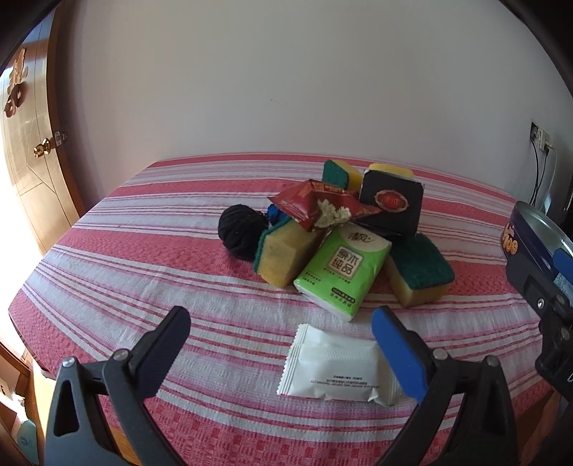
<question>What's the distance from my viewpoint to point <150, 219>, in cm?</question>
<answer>29.6 centimeters</answer>
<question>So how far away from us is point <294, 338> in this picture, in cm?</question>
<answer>15.0 centimeters</answer>
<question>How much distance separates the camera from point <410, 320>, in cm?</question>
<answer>15.0 centimeters</answer>
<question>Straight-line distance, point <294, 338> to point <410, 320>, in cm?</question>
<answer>9.8 centimeters</answer>
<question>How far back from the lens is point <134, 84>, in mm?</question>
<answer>423 millimeters</answer>
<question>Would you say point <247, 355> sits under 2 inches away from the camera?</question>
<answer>No</answer>
